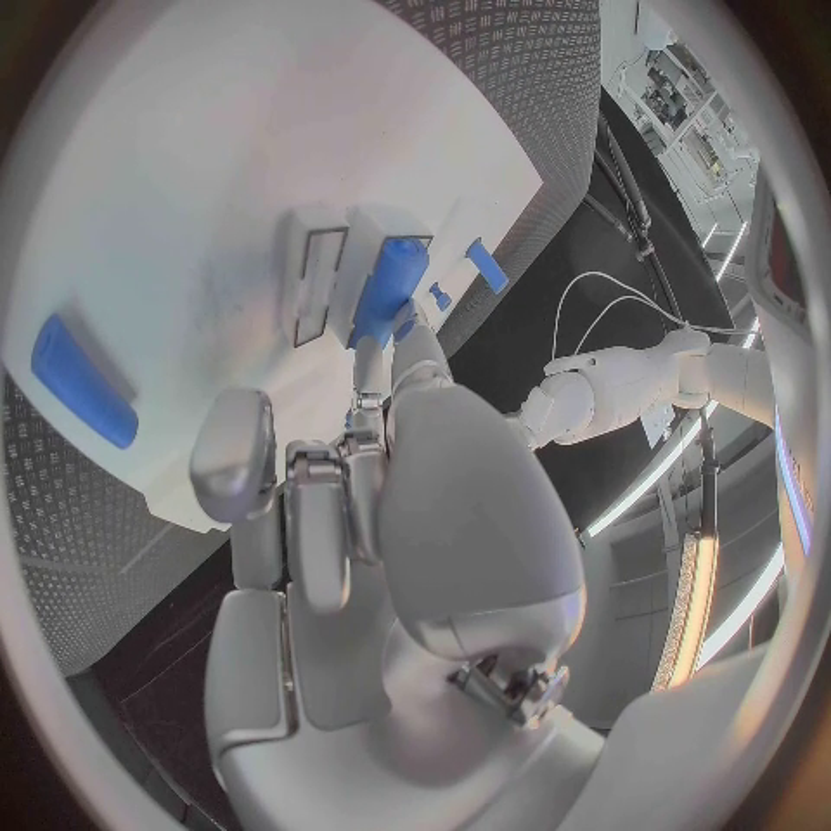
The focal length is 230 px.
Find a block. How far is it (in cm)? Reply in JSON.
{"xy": [386, 289], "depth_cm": 10.6}
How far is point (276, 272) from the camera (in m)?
0.081
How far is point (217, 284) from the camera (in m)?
0.063
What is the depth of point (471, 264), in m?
0.231
